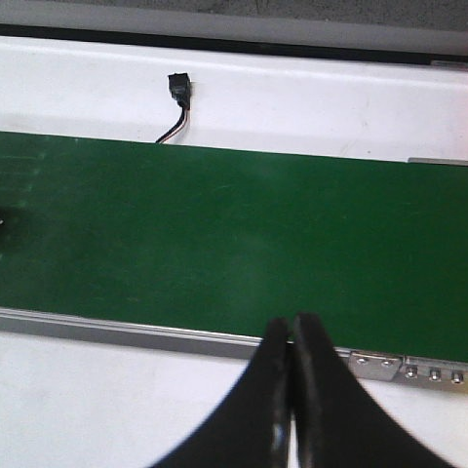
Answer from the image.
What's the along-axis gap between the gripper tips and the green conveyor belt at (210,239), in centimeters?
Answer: about 22.5 centimeters
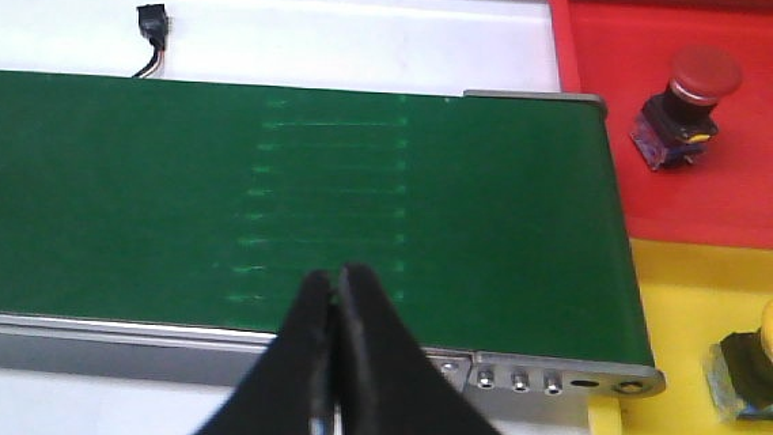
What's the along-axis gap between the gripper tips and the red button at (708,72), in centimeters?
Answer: about 26.7 centimeters
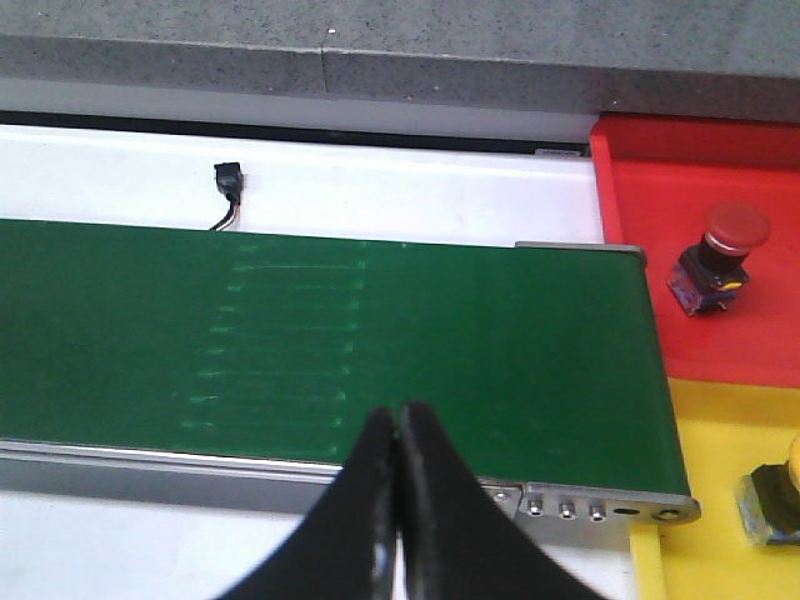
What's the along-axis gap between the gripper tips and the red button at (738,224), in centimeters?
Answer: about 26.7 centimeters
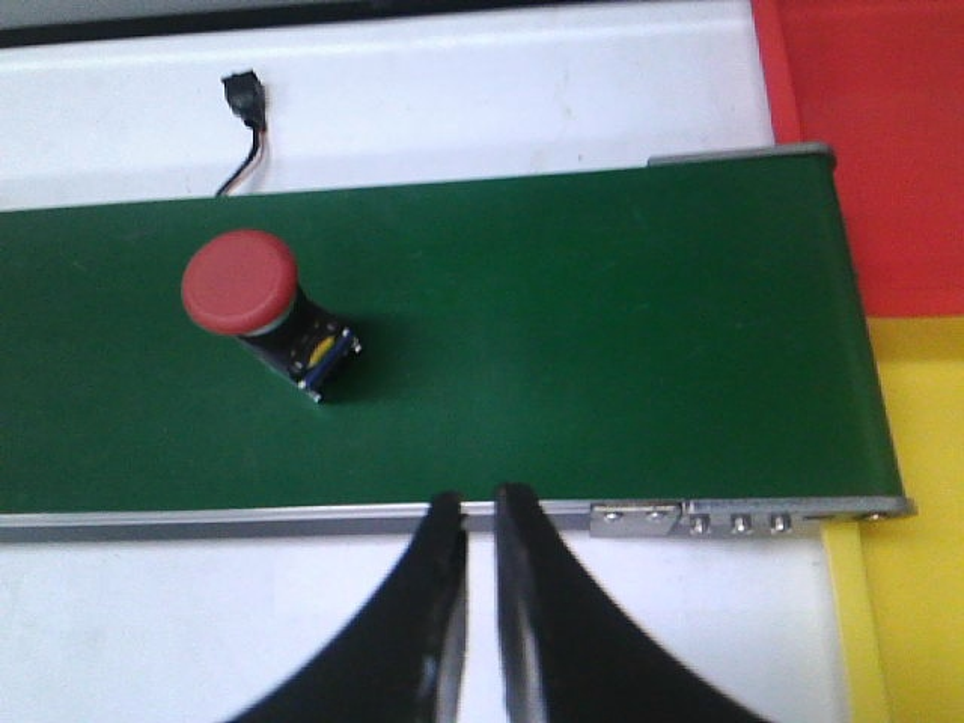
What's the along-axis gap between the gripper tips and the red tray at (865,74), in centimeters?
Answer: about 33.6 centimeters
